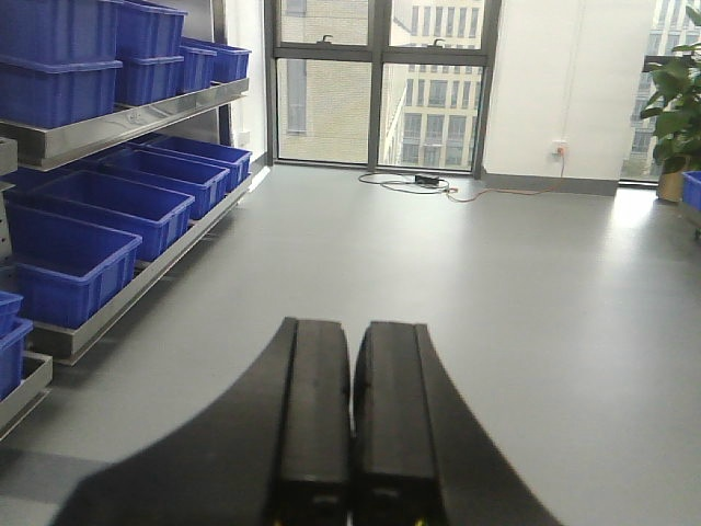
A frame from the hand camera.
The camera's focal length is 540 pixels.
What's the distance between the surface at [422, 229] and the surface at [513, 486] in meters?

2.96

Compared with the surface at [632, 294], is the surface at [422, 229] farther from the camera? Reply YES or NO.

YES

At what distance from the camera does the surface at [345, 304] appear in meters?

2.14

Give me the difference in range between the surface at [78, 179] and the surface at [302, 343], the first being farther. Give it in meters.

2.05

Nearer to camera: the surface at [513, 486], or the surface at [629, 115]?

surface at [513, 486]

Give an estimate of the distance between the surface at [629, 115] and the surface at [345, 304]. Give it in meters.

2.70

